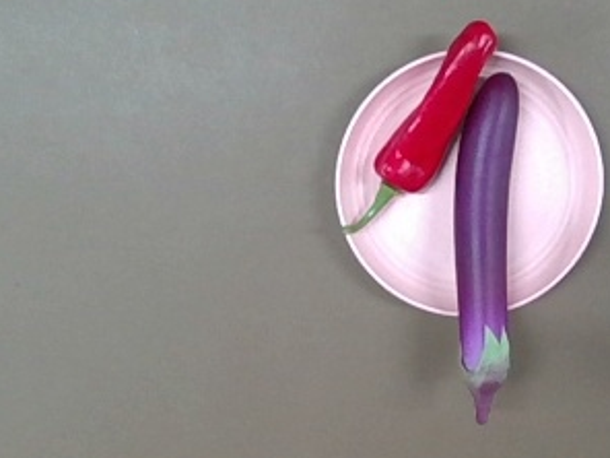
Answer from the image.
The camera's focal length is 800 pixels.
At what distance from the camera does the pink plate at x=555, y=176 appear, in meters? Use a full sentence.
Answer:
Relative to the camera, the pink plate at x=555, y=176 sits at a depth of 0.596 m.
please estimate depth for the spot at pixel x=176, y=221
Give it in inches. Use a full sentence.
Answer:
The range from the camera to the spot at pixel x=176, y=221 is 25.3 in.
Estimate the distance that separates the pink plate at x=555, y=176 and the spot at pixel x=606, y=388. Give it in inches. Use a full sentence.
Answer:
From the pink plate at x=555, y=176 to the spot at pixel x=606, y=388 it is 7.0 in.
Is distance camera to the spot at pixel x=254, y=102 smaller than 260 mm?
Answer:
No
